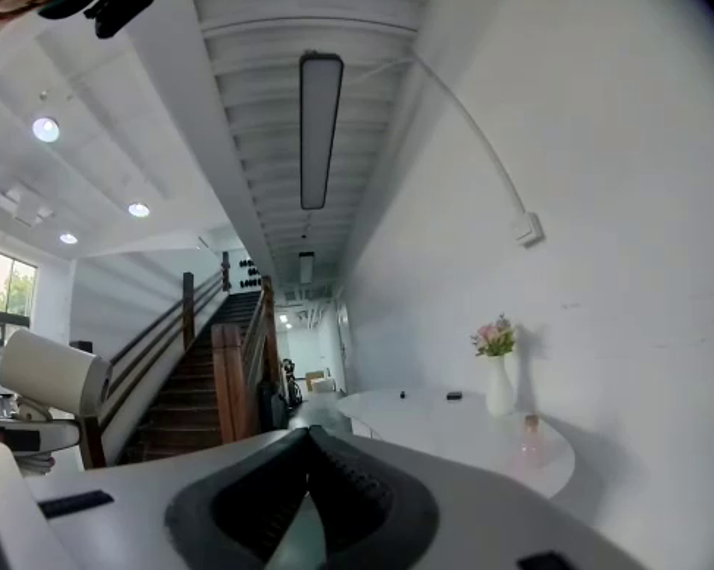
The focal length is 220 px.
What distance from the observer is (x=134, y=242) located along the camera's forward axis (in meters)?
4.133

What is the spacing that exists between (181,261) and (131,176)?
10.216ft

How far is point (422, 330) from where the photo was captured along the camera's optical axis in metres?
1.414

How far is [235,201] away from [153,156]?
13.259 ft

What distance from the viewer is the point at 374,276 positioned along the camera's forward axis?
2223mm

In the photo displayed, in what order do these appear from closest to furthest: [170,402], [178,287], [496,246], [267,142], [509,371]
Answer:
[509,371] → [496,246] → [267,142] → [170,402] → [178,287]

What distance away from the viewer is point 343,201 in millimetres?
2375

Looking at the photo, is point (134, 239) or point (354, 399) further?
point (134, 239)

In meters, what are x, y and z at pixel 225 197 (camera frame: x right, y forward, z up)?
(-1.037, 1.565, 0.756)

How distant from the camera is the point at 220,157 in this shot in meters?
1.230

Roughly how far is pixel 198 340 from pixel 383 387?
285.0cm

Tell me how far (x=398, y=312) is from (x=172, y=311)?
2952 millimetres

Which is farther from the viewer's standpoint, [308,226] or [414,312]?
[308,226]

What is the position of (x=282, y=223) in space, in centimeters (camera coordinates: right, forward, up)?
(-86.7, 252.3, 75.6)

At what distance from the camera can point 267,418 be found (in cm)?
207.3

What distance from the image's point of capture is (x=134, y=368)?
58.43 inches

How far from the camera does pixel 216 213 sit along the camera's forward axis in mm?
5427

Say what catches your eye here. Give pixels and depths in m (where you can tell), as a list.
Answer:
- hair dryer [50, 372]
- table [459, 431]: 0.585 m
